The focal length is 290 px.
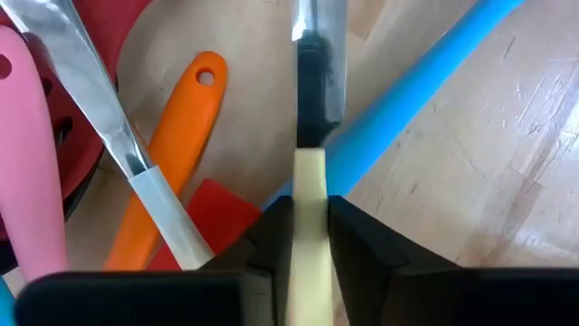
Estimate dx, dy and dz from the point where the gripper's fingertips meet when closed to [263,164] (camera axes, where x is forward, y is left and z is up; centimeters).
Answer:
(0.8, 2.0, 1.8)

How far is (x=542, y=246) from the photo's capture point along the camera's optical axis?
0.142 m

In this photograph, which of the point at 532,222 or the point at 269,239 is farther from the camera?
the point at 532,222

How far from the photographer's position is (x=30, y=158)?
8.4 centimetres

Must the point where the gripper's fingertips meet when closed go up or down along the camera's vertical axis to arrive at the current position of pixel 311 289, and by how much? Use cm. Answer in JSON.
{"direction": "down", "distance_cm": 2.4}

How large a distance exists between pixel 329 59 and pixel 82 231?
0.371ft

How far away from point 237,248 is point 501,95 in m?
0.131

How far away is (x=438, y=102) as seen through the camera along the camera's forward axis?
12.4 centimetres

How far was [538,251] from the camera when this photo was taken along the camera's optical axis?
14.2 centimetres

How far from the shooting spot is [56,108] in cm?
9.3

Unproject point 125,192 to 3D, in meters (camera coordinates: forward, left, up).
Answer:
(0.113, 0.063, -0.011)

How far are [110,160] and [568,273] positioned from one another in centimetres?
12.8

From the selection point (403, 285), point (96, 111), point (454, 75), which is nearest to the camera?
point (403, 285)

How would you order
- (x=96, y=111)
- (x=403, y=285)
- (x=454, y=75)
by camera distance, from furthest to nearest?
(x=454, y=75) > (x=96, y=111) > (x=403, y=285)

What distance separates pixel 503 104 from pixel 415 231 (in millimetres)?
68

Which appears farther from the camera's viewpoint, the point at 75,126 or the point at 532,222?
the point at 532,222

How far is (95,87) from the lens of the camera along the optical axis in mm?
88

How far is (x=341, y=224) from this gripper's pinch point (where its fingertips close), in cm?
2.3

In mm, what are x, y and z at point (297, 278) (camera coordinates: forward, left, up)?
(98, -3, -39)

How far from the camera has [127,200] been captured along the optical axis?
0.372 ft

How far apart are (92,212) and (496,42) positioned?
17.9cm

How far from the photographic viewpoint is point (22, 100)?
3.17 inches

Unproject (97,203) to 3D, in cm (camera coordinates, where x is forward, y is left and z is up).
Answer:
(11.2, 7.3, -1.5)

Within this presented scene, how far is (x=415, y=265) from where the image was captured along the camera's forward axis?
60 mm

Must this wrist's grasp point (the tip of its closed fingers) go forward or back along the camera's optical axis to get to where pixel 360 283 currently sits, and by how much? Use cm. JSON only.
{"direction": "back", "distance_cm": 3.4}

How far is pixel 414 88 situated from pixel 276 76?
53 mm

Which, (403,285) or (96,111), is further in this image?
(96,111)
